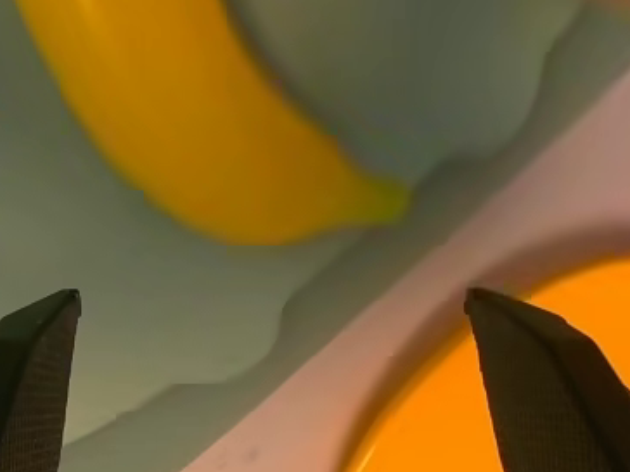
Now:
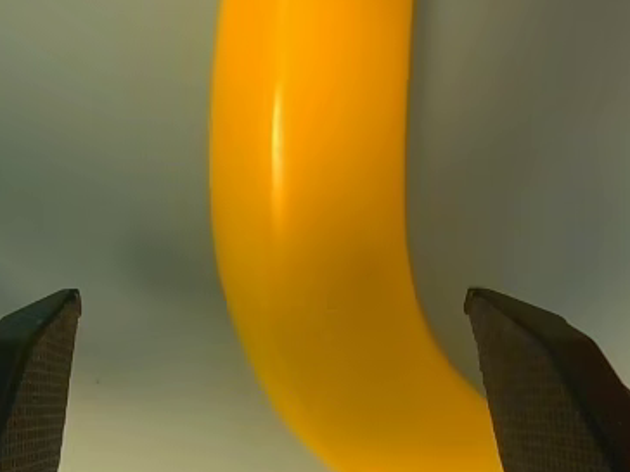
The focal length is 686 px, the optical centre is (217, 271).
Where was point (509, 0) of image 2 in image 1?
out of view
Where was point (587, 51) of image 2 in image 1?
out of view
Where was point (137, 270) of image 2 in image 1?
out of view
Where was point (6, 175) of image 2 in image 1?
out of view
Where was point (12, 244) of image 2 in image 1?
out of view
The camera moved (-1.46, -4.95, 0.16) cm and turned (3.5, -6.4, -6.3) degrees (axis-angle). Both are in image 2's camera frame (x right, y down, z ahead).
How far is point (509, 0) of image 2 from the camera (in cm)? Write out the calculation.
Same point in image 1: out of view, so can't triangulate
Depth ~ 14.1 cm
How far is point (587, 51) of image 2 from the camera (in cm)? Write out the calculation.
Same point in image 1: out of view, so can't triangulate
Depth ~ 14.8 cm
